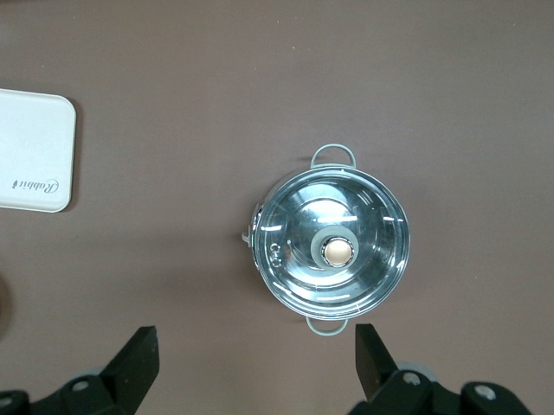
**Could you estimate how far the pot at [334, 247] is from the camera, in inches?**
Approximately 18.3 in.

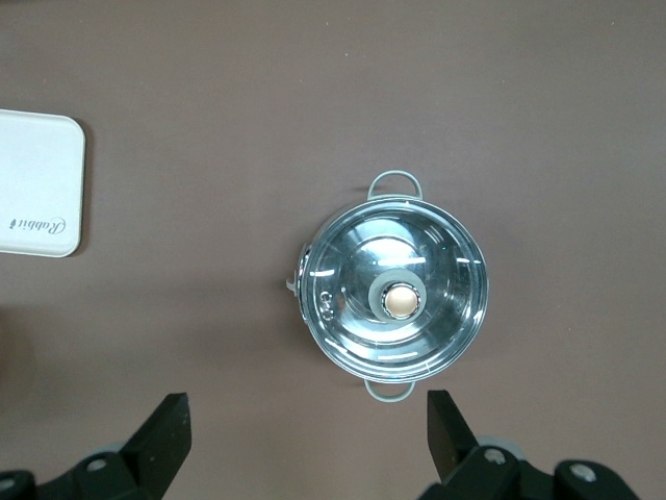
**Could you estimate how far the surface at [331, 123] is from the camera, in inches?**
Approximately 24.6 in.

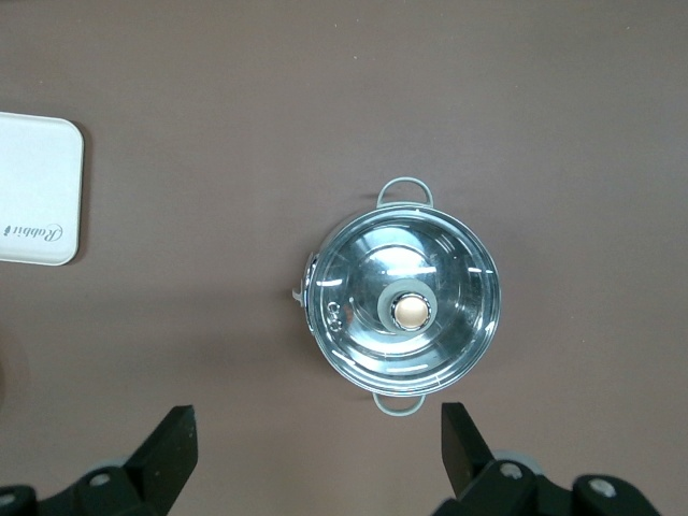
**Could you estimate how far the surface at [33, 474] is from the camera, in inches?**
Approximately 26.0 in.

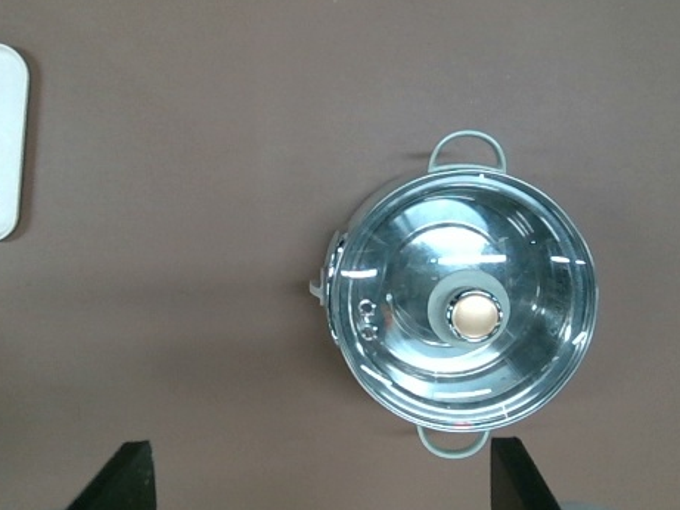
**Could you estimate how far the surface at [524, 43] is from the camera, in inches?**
Approximately 24.1 in.

